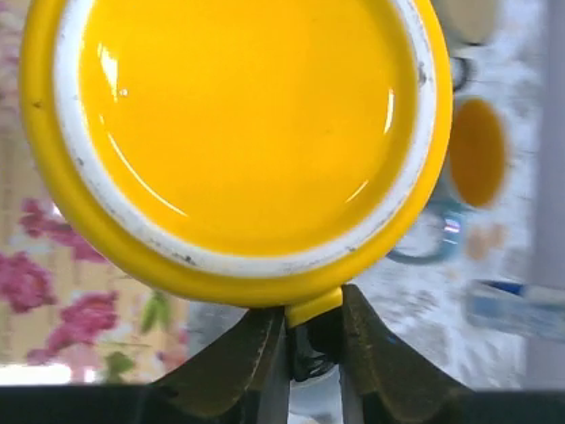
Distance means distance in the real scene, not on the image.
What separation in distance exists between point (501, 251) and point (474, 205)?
0.783ft

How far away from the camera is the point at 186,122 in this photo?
0.098m

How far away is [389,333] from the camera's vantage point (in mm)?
100

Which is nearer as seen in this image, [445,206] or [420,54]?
[420,54]

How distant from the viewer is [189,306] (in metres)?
0.378

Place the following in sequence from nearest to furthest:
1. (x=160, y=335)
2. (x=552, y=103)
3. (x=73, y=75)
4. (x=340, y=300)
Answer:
(x=73, y=75), (x=340, y=300), (x=160, y=335), (x=552, y=103)

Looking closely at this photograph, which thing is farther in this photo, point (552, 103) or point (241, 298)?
point (552, 103)

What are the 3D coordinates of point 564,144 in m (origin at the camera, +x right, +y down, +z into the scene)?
(0.352, -0.085, 0.639)

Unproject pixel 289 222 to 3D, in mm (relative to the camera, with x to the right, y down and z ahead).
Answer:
(1, 2, 103)

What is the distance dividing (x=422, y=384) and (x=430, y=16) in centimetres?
7.4

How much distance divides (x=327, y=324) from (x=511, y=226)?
55.5 cm

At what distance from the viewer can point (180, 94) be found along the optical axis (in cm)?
9.8

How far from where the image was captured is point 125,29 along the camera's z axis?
9.6 cm

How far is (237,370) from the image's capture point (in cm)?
8.4

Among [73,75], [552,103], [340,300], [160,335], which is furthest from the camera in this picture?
[552,103]

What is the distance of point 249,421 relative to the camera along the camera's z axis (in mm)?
61

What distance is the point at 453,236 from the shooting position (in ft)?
1.270

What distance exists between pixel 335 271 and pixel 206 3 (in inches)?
2.21

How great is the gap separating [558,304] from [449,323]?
11.2 cm

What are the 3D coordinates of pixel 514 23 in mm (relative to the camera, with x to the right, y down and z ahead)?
(274, -222, 613)

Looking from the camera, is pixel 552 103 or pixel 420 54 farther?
pixel 552 103

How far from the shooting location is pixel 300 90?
10.3 cm

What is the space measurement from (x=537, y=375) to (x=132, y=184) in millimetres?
672
